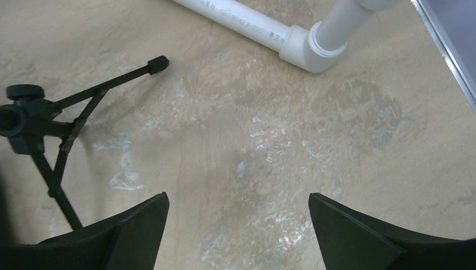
The tripod stand seen at [28, 124] is positioned to the gripper's left.
The gripper's remaining advance to be level with the tripod stand seen at [28, 124] is 50 mm.
Looking down the gripper's axis, the fingertips are behind the pipe seen at [311, 48] by 117 mm.
Measured left/right from the fingertips, the pipe seen at [311, 48] sits 62 mm right.
